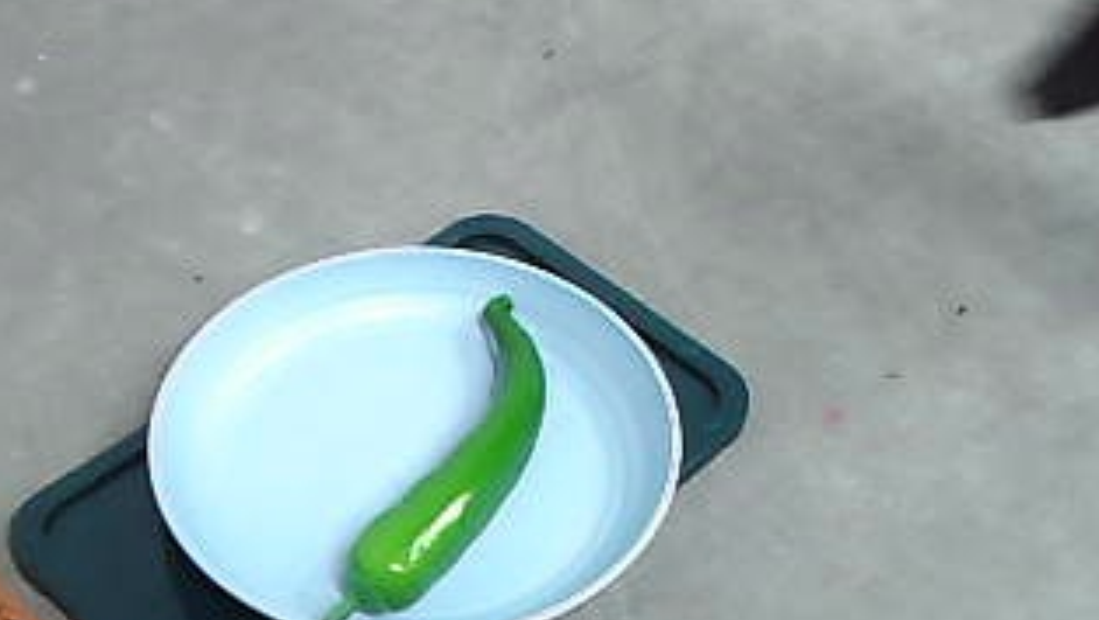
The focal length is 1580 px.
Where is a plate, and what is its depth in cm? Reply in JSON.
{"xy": [341, 376], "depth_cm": 65.0}
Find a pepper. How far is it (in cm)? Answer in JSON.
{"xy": [411, 544], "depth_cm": 57.2}
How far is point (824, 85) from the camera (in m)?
0.783
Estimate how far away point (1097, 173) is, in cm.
74.6
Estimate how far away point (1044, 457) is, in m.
0.638
